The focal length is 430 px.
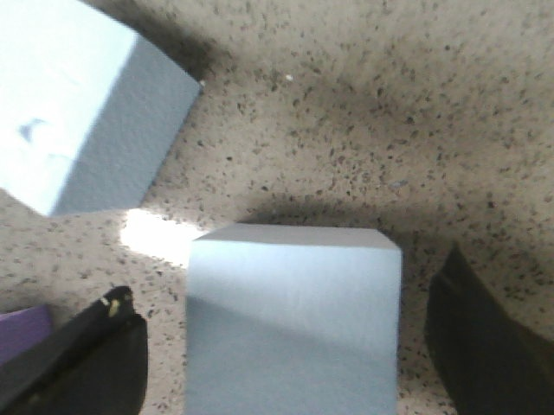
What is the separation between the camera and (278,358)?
115 mm

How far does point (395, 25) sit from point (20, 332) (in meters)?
0.191

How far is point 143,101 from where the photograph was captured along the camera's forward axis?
13.9cm

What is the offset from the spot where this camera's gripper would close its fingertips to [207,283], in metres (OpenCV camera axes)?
(-0.021, -0.008, 0.001)

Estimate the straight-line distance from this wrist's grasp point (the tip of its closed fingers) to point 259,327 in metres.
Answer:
0.008

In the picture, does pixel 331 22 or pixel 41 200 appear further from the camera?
pixel 331 22

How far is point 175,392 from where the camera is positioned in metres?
0.181

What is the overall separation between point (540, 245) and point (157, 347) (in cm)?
15.8

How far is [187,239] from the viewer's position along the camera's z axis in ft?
0.588

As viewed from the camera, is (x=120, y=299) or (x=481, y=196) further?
(x=481, y=196)

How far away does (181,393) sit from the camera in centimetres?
18.1

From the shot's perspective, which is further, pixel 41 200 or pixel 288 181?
pixel 288 181

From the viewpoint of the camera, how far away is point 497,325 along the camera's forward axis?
0.087 metres

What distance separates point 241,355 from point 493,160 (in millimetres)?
119

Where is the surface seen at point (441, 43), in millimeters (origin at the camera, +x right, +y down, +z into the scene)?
(65, -59, 166)

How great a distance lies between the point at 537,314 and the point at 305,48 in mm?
136

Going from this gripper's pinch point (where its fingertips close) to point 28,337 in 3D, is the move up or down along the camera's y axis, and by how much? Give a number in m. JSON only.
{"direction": "down", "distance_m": 0.025}

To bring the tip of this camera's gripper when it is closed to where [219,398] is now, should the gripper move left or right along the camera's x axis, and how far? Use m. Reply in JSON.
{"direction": "left", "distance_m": 0.018}

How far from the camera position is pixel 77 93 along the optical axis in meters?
0.121

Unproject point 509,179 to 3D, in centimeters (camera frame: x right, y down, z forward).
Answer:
(9.0, -0.7, 16.4)

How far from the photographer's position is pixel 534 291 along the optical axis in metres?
0.164

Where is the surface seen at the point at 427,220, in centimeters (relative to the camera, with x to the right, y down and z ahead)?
(6.0, 0.9, 16.8)

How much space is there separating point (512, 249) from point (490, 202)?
0.020 metres

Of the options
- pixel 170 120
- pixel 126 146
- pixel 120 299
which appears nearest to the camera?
pixel 120 299

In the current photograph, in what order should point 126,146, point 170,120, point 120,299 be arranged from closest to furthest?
point 120,299 < point 126,146 < point 170,120

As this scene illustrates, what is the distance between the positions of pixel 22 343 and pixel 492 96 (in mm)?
207

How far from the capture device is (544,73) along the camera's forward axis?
0.530ft
